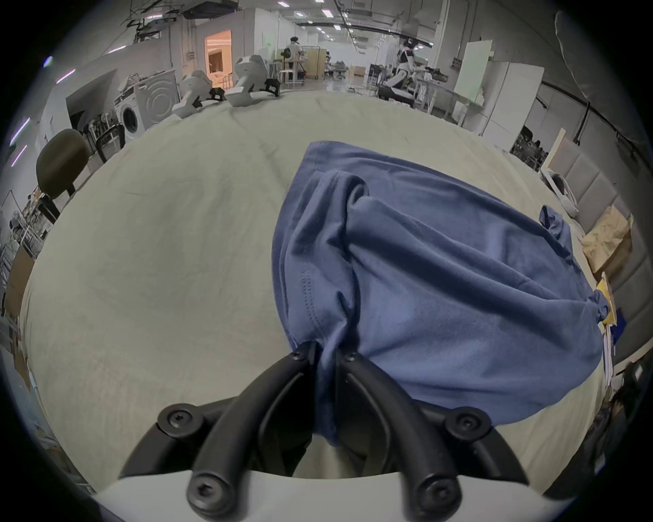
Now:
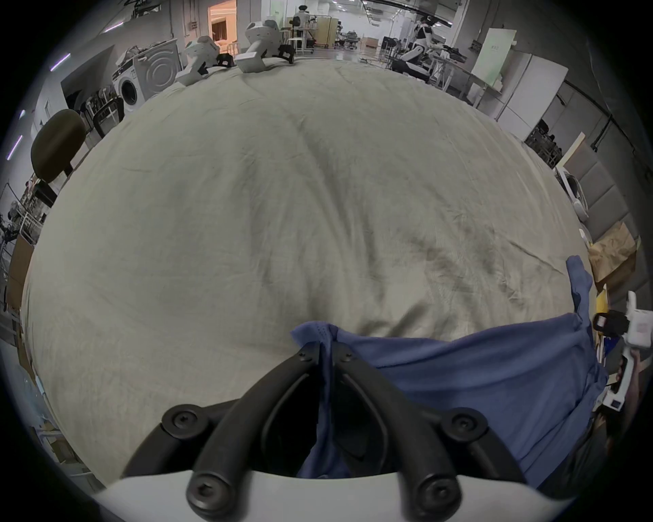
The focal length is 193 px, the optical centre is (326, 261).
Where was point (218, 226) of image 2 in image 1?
[195, 237]
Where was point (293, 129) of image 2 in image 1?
[265, 157]
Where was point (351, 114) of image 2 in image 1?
[319, 141]
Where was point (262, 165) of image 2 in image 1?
[235, 188]
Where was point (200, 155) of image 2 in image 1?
[187, 182]
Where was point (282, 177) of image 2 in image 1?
[250, 197]
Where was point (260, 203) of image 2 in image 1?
[229, 219]
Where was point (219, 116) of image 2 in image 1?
[206, 148]
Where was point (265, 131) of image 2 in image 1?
[242, 160]
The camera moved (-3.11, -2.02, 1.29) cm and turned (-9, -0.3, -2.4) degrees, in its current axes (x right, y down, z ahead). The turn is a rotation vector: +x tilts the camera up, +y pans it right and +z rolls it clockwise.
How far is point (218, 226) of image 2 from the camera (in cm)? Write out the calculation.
Same point in image 1: (195, 237)
Lens distortion: too large to triangulate
Estimated depth ≈ 11.3 cm
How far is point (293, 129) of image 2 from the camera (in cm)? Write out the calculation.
Same point in image 1: (265, 157)
Lens distortion: too large to triangulate
Estimated depth ≈ 16.6 cm
